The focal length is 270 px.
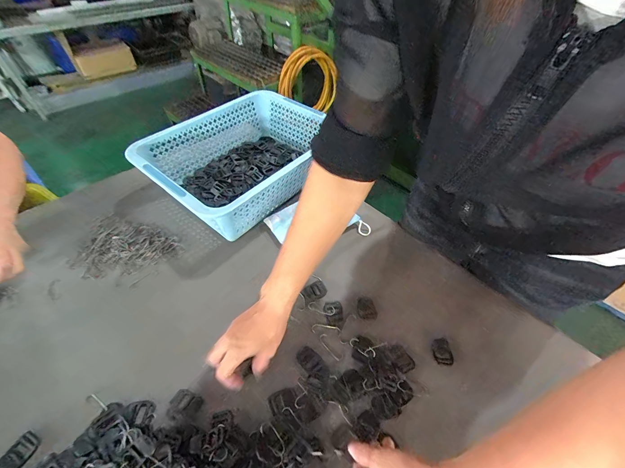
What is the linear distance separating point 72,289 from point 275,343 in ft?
1.255

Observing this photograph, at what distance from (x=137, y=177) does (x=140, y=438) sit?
53.4 centimetres

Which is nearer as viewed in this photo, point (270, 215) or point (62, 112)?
point (270, 215)

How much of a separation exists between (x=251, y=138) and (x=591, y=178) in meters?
0.716

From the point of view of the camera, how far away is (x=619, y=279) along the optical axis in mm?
351

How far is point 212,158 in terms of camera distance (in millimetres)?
693

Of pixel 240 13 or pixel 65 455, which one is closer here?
pixel 65 455

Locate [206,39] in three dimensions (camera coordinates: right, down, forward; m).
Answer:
(-0.794, -1.458, 2.058)

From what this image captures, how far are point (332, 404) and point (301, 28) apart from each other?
1619 millimetres

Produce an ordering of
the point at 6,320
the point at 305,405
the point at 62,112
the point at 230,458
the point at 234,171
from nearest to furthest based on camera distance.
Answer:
1. the point at 230,458
2. the point at 305,405
3. the point at 6,320
4. the point at 234,171
5. the point at 62,112

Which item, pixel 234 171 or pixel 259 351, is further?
pixel 234 171

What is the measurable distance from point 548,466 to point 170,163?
0.721 metres

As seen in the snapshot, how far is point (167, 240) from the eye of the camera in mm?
542

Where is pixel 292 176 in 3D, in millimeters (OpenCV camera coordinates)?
(-42, -120, 573)

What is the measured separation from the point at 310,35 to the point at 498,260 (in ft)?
5.023

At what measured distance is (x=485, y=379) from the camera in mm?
399

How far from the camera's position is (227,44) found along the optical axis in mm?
2079

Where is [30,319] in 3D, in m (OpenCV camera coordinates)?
(-0.448, 0.135, 0.436)

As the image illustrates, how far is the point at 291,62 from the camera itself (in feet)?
4.395

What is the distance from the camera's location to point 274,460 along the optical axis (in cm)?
31.8

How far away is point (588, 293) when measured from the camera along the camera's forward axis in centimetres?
36.4

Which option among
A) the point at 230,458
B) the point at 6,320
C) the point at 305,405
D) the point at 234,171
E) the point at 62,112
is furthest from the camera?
the point at 62,112

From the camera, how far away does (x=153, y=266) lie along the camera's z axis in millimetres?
506
